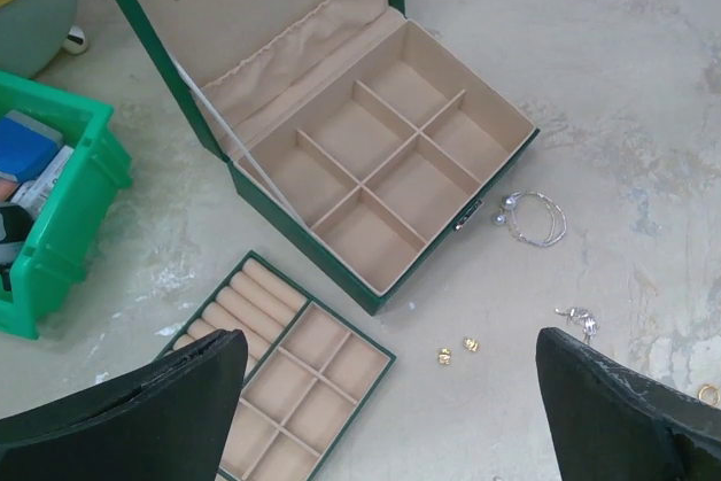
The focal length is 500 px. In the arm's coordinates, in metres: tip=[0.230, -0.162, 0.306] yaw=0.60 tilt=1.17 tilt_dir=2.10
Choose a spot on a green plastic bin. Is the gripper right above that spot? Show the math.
Green plastic bin: at (63, 246)
Going straight down, the gripper lands at: (345, 396)
Gap right in the image ≈ -0.218 m
Gap up in the image ≈ 0.103 m
Image right, in the arm's axes = (cos(yaw), sin(yaw)) = (cos(0.60), sin(0.60)) = (0.825, 0.565)
Image up, in the arm's axes = (-sin(yaw), cos(yaw)) = (-0.565, 0.825)
Move = gap right × image right + gap up × image up = -0.218 × (0.825, 0.565) + 0.103 × (-0.565, 0.825) = (-0.238, -0.038) m
Target = tip + move = (0.230, -0.162) + (-0.238, -0.038) = (-0.008, -0.200) m
Length of the move = √((-0.238)² + (-0.038)²) = 0.241 m
Lined up (within 0.02 m)? 0.241 ≥ 0.02, so no
